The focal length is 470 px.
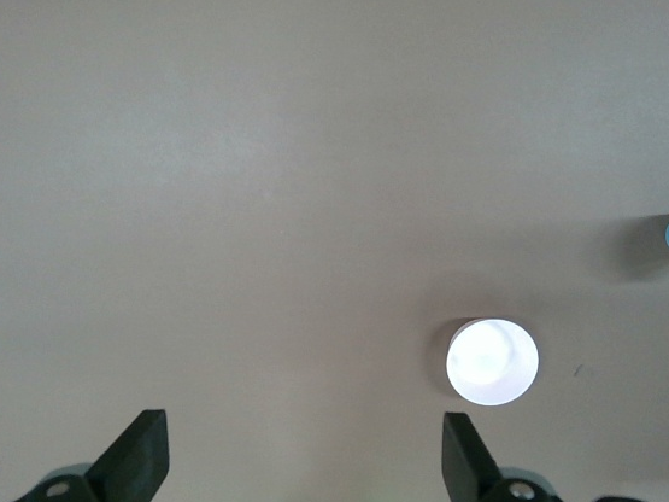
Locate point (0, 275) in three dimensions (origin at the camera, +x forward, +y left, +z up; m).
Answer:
(0.661, 0.478, -0.035)

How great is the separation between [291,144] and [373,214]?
0.14m

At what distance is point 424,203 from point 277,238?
0.665ft

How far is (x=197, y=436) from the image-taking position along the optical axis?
68.5 centimetres

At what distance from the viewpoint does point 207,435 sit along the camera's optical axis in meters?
0.68

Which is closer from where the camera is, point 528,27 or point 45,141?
point 528,27

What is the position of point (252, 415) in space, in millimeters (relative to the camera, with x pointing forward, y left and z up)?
(677, 120, -241)

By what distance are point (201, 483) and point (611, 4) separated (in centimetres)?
85.8

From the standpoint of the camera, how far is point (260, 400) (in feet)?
2.21

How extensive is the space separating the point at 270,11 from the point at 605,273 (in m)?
0.56

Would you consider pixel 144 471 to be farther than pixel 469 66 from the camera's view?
No

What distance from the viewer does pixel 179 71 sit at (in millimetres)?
610

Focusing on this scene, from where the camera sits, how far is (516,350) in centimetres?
63.3

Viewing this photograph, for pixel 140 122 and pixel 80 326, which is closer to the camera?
pixel 140 122

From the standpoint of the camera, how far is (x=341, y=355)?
658 millimetres

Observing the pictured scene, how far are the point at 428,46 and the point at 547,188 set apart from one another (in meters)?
0.24

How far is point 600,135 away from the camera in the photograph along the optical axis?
60.0 cm

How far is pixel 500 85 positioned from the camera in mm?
596

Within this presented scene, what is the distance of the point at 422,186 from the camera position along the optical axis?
0.62 meters

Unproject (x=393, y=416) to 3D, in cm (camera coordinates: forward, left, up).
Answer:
(66.9, -8.5, -24.0)

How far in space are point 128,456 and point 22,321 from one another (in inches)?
26.78

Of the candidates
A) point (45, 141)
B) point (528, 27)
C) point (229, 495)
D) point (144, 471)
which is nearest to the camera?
point (144, 471)

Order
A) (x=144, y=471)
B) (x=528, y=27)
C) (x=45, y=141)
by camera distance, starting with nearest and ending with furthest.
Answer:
(x=144, y=471)
(x=528, y=27)
(x=45, y=141)
